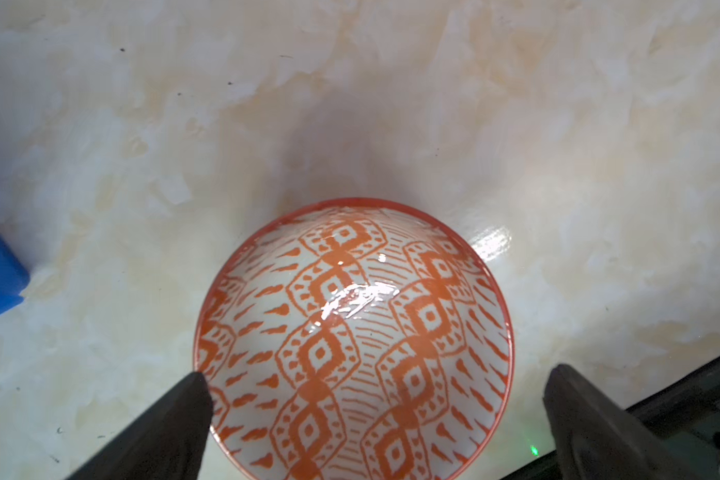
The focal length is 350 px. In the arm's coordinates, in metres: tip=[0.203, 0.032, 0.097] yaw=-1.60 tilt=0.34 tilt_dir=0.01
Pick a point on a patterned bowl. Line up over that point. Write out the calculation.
Patterned bowl: pixel (358, 302)
Going straight down, the gripper lands at: (378, 277)
Offset right in the picture ~ -0.011 m
Offset up in the picture ~ -0.012 m
Picture right, in the arm's axes = (cos(yaw), sin(yaw)) = (cos(-1.60), sin(-1.60)) = (-0.029, -1.000)
Picture up, in the arm's axes = (-sin(yaw), cos(yaw)) = (1.000, -0.029)
Move = offset right * picture right + offset up * picture up = -0.011 * (-0.029, -1.000) + (-0.012) * (1.000, -0.029) = (-0.012, 0.011) m
Goal = tip + move = (0.203, 0.032) + (-0.012, 0.011) = (0.191, 0.043) m
Distance to move = sqrt((-0.012)**2 + 0.011**2) = 0.016 m
Lined up already (within 0.02 m)? 0.016 < 0.02, so yes
